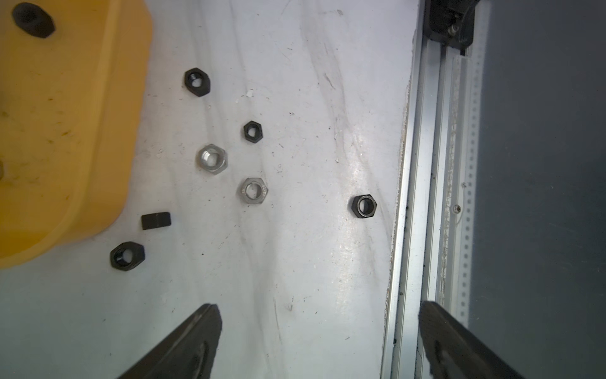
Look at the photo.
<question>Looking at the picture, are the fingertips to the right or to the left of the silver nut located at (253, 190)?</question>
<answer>right</answer>
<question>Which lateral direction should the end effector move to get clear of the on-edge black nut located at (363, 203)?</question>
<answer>left</answer>
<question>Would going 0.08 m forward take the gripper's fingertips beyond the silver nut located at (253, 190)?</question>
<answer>no</answer>
